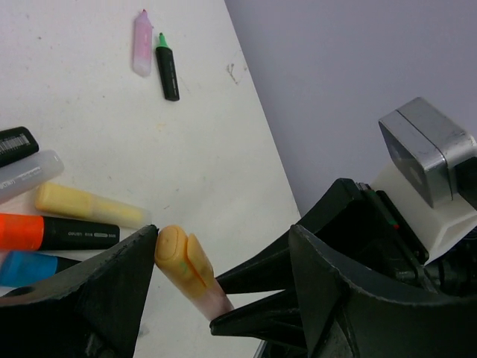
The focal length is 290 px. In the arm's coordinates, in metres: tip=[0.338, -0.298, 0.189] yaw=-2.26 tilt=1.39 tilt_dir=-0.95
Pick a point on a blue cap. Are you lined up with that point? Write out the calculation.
Blue cap: pixel (24, 268)
Going straight down, the gripper lands at: (63, 259)
Offset right in the image ≈ -0.027 m
Offset up in the image ≈ -0.010 m
Image right, in the arm's axes = (cos(yaw), sin(yaw)) = (cos(-2.26), sin(-2.26)) = (-0.636, -0.772)
Image up, in the arm's axes = (-sin(yaw), cos(yaw)) = (0.772, -0.636)
Move = offset right × image right + offset up × image up = -0.027 × (-0.636, -0.772) + (-0.010) × (0.772, -0.636) = (0.009, 0.027) m
New position = tip + move = (0.338, -0.298) + (0.009, 0.027) = (0.347, -0.271) m
Length of the move = √(0.009² + 0.027²) = 0.028 m
Lined up (within 0.02 m)? 0.028 ≥ 0.02, so no
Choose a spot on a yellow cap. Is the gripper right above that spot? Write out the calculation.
Yellow cap: pixel (179, 255)
Going straight down, the gripper lands at: (63, 259)
Offset right in the image ≈ -0.018 m, after correcting for the viewing angle (in raw pixels, the point is right of the landing spot)
Offset up in the image ≈ -0.015 m
Image right, in the arm's axes = (cos(yaw), sin(yaw)) = (cos(-2.26), sin(-2.26)) = (-0.636, -0.772)
Image up, in the arm's axes = (-sin(yaw), cos(yaw)) = (0.772, -0.636)
Move = offset right × image right + offset up × image up = -0.018 × (-0.636, -0.772) + (-0.015) × (0.772, -0.636) = (0.000, 0.023) m
New position = tip + move = (0.338, -0.298) + (0.000, 0.023) = (0.338, -0.275) m
Length of the move = √(0.000² + 0.023²) = 0.023 m
Lined up (within 0.02 m)? 0.023 ≥ 0.02, so no
